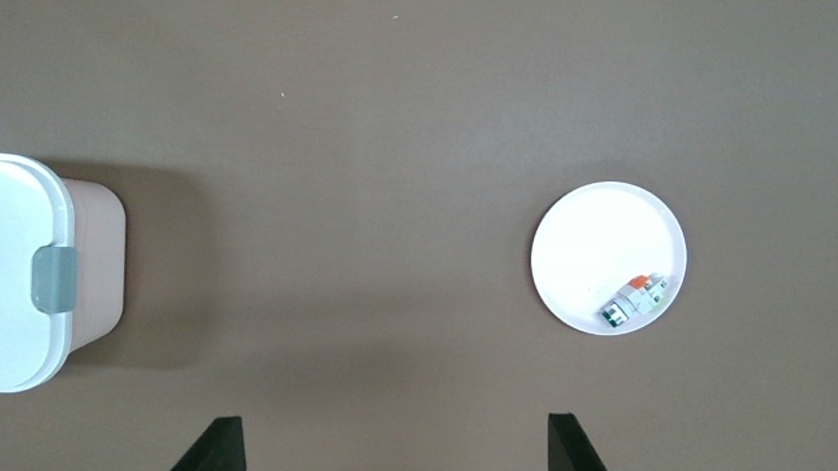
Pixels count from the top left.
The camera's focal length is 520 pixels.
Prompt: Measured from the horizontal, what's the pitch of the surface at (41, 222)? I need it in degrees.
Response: 2 degrees.

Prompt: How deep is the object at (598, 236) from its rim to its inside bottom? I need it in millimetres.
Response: 14 millimeters.

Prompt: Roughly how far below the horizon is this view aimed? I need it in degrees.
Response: 85 degrees.

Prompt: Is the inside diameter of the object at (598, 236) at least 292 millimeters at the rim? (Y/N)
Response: N.

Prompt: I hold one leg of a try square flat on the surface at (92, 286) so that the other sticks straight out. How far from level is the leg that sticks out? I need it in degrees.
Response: 11 degrees.

